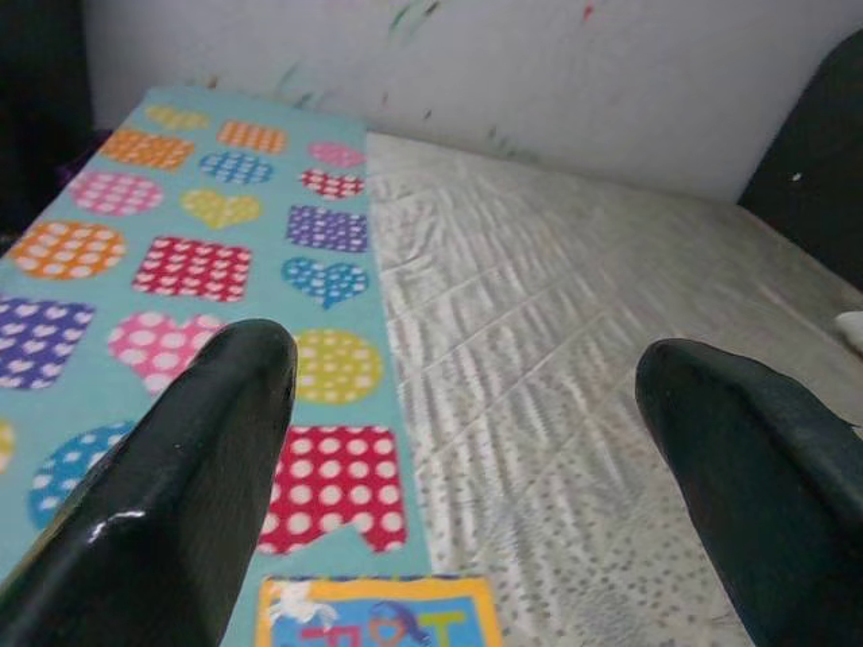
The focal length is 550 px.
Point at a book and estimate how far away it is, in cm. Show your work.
Pixel: (424, 612)
Opposite edges: (258, 611), (494, 611)
Apparent size = 494 − 258 = 236 px
Physical size ≈ 18.1 cm
Distance from the camera = focal length × physical size ÷ apparent size = 550 × 18.1 ÷ 236 = 42.2 cm
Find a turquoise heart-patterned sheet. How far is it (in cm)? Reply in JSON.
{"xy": [217, 212], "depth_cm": 84.9}
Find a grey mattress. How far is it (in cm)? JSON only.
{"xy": [531, 279], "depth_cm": 94.1}
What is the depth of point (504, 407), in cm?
65.9
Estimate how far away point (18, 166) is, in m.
1.003
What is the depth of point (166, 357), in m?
0.585
